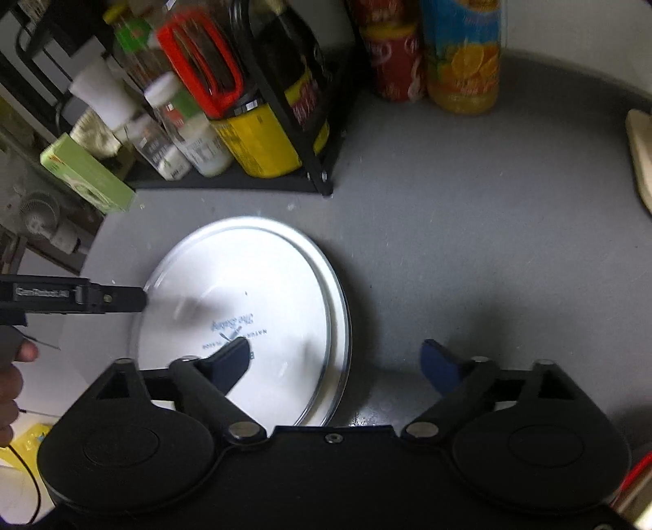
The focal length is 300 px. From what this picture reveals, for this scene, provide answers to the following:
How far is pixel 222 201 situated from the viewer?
1.052 feet

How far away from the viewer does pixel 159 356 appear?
0.710 ft

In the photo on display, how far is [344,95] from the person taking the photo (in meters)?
0.32

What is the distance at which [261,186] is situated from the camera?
0.29 metres

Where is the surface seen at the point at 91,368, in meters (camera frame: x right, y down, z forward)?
(-0.327, 0.134, 0.292)

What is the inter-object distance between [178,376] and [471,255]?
0.21 metres

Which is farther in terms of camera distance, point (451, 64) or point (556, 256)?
point (451, 64)

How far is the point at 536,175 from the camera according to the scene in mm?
227

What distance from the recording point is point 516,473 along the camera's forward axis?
38 millimetres

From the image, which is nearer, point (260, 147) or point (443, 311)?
point (443, 311)

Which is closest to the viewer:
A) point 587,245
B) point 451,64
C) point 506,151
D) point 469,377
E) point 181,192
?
point 469,377

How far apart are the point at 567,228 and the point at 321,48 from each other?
1.132 ft

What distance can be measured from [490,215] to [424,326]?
0.360 feet

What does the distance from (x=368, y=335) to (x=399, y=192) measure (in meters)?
0.13

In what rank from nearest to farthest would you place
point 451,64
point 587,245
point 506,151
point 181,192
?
point 587,245, point 451,64, point 506,151, point 181,192

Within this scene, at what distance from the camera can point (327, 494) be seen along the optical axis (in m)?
0.04

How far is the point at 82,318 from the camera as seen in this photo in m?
0.33

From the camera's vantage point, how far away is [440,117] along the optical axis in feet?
0.93

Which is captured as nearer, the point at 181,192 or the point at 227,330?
the point at 227,330

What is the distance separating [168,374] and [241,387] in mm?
157

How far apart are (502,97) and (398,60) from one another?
13.2 centimetres

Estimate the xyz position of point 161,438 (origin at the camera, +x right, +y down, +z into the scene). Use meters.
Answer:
(-0.035, 0.034, 0.047)

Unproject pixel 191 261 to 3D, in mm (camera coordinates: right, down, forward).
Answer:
(-128, -6, 250)
